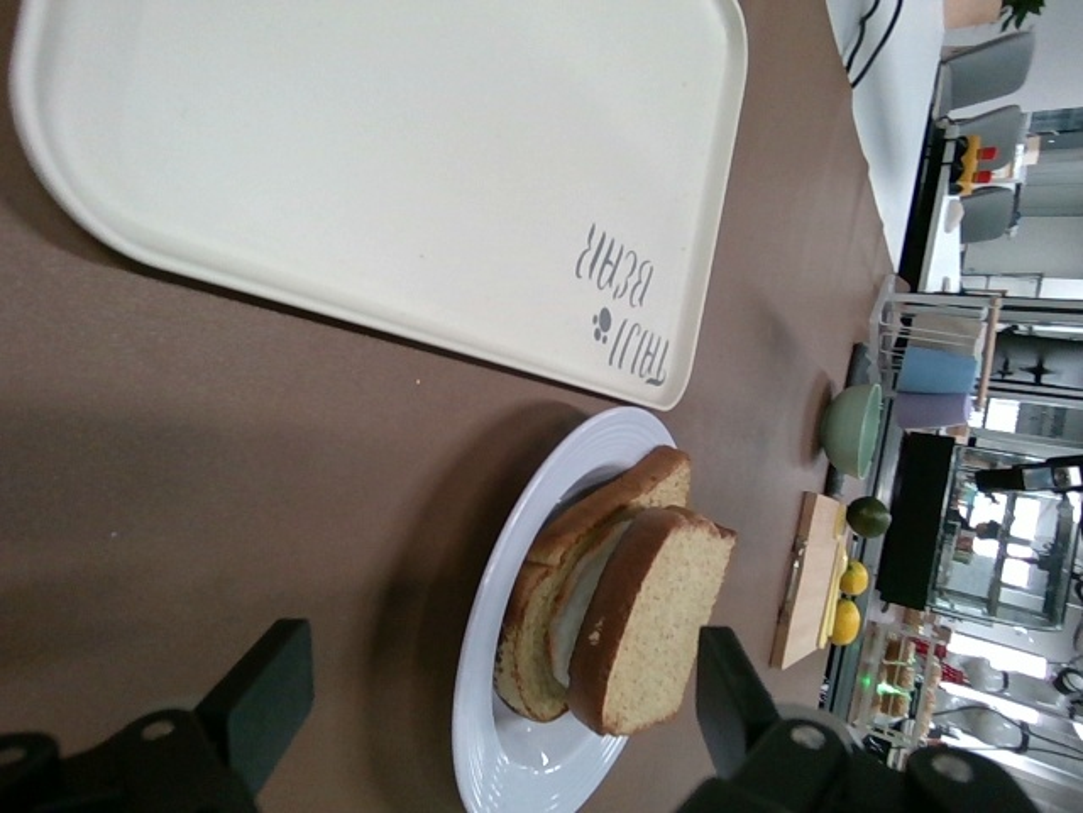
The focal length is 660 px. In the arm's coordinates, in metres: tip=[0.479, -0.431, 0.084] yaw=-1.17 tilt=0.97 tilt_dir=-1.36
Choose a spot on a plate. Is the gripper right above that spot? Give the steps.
Plate: pixel (516, 763)
Going straight down, the gripper lands at: (287, 567)
Gap right in the picture ≈ 0.088 m
Gap up in the picture ≈ -0.133 m
Picture right, in the arm's axes = (cos(yaw), sin(yaw)) = (cos(-1.17), sin(-1.17)) = (0.390, -0.921)
Picture up, in the arm's axes = (-sin(yaw), cos(yaw)) = (0.921, 0.390)
Move = gap right × picture right + gap up × picture up = 0.088 × (0.390, -0.921) + (-0.133) × (0.921, 0.390) = (-0.088, -0.133) m
New position = tip + move = (0.479, -0.431) + (-0.088, -0.133) = (0.391, -0.564) m
Length of the move = √((-0.088)² + (-0.133)²) = 0.159 m
Lined up (within 0.02 m)? 0.159 ≥ 0.02, so no
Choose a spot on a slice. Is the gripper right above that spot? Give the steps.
Slice: pixel (633, 659)
Going straight down, the gripper lands at: (287, 567)
Gap right in the picture ≈ 0.115 m
Gap up in the picture ≈ -0.075 m
Picture right, in the arm's axes = (cos(yaw), sin(yaw)) = (cos(-1.17), sin(-1.17)) = (0.390, -0.921)
Picture up, in the arm's axes = (-sin(yaw), cos(yaw)) = (0.921, 0.390)
Move = gap right × picture right + gap up × picture up = 0.115 × (0.390, -0.921) + (-0.075) × (0.921, 0.390) = (-0.024, -0.135) m
New position = tip + move = (0.479, -0.431) + (-0.024, -0.135) = (0.455, -0.566) m
Length of the move = √((-0.024)² + (-0.135)²) = 0.137 m
Lined up (within 0.02 m)? 0.137 ≥ 0.02, so no
